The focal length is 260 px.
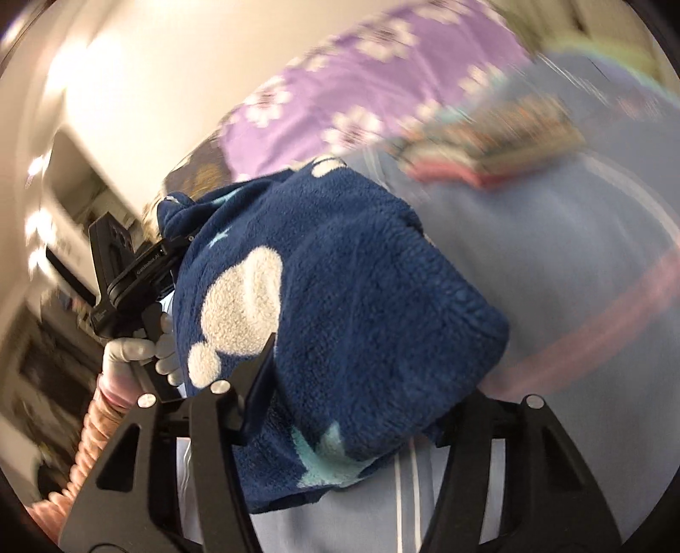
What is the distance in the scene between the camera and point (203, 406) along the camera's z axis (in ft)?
0.21

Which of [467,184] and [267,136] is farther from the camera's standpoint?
[267,136]

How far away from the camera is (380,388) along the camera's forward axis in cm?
7.1

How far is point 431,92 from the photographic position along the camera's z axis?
30.52 inches

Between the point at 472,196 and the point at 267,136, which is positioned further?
the point at 267,136

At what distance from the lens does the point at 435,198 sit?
1.076 ft

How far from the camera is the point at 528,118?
243 mm

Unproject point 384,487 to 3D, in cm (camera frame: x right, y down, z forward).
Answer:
(3.2, 15.6, 13.8)

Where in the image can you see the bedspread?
(574, 238)

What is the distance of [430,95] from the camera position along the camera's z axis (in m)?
0.78

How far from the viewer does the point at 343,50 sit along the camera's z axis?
80.0 cm

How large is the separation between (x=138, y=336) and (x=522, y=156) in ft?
1.53

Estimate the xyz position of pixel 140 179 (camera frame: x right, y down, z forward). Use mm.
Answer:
(-1381, -627, 1344)

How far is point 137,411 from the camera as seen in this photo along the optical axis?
0.192ft

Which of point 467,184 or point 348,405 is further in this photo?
point 467,184

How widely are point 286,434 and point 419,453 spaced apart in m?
0.12

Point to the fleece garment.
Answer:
[361,276]

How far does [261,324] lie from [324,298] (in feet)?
0.13

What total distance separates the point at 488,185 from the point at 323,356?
0.967ft
